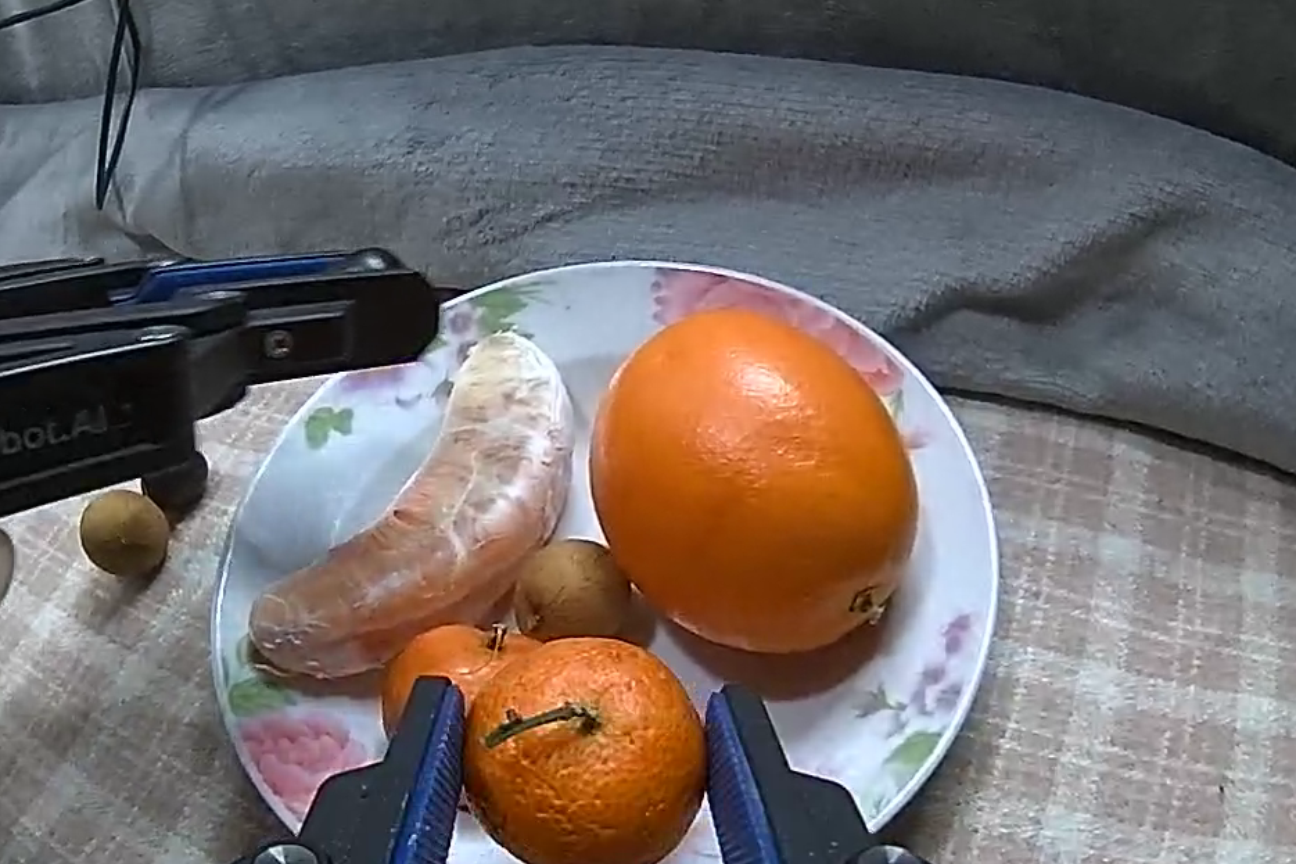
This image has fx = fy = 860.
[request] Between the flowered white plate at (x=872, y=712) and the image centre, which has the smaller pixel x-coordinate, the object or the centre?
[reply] The centre.
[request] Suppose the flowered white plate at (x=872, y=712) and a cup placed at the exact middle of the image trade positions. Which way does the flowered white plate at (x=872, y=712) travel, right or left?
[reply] Left.
